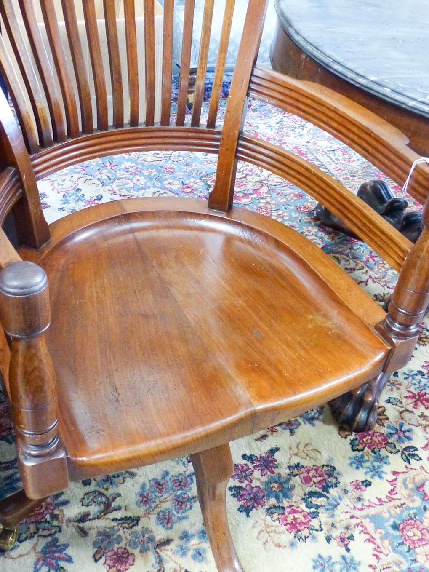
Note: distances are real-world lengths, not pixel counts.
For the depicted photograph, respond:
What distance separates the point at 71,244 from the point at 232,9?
0.44m

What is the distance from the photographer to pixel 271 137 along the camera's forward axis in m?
2.27

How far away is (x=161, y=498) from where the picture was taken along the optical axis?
113 cm

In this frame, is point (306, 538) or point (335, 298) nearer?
point (335, 298)

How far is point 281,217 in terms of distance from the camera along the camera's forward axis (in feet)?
6.18

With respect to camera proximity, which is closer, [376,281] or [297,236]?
[297,236]

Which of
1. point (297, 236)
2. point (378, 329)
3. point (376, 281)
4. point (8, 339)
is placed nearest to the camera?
point (8, 339)

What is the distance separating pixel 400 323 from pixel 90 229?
0.49m

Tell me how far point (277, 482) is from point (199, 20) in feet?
5.28

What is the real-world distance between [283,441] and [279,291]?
1.60ft

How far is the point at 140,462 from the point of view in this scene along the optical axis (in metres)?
0.66

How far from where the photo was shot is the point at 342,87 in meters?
0.94

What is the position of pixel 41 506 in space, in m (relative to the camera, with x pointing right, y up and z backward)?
(-0.31, -0.39, -1.08)

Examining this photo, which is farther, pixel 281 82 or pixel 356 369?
pixel 281 82

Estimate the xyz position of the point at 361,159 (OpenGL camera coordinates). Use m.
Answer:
(0.55, 0.48, -2.27)

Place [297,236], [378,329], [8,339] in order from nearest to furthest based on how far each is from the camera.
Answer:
[8,339] < [378,329] < [297,236]

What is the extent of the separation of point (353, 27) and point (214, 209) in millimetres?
404

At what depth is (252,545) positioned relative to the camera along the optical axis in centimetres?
108

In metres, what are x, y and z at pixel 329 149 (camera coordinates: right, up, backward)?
(0.44, 0.52, -2.28)

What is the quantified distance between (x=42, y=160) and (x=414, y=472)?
0.93 meters

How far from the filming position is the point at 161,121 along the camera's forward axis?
101 cm

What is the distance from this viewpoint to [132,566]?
3.37ft

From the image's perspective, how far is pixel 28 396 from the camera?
0.56 metres
